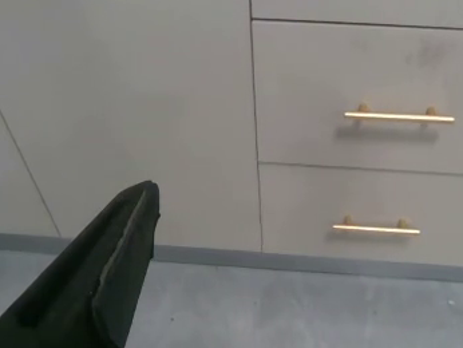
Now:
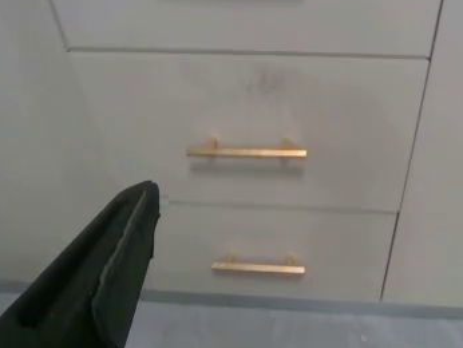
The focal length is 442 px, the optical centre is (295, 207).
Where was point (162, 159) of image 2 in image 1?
[311, 124]
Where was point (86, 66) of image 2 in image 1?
[268, 35]
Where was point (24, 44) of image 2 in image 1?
[218, 14]
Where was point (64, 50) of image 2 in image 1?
[249, 20]
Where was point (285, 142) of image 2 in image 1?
[430, 110]
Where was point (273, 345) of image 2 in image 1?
[369, 308]
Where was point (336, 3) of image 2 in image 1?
out of view
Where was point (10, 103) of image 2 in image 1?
[185, 69]
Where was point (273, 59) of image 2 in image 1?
[439, 33]
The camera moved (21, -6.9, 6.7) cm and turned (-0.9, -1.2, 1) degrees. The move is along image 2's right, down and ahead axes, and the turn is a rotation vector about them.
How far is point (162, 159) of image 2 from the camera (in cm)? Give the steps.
Match in image 1: (311, 124)
Lens distortion: small
With the camera's turn undone = (311, 124) rotated by (0.9, 1.2, -1) degrees = (319, 116)
Shift in x = 319 − 162 = 157 px
Pixels from centre = 319 − 295 = 24 px
Depth = (focal length × move right − pixels from centre × move ahead) / shift = (442 × 21 − 24 × 6.7) / 157 = (9282 − 160.8) / 157 = 9121.2 / 157 = 58.1 cm
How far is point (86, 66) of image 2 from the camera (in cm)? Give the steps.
Match in image 1: (268, 35)
Lens distortion: small
With the camera's turn undone = (268, 35) rotated by (0.9, 1.2, -1) degrees = (274, 28)
Shift in x = 274 − 86 = 188 px
Pixels from centre = 274 − 295 = -21 px
Depth = (focal length × move right − pixels from centre × move ahead) / shift = (442 × 21 − (-21) × 6.7) / 188 = (9282 − (-140.7)) / 188 = 9422.7 / 188 = 50.1 cm
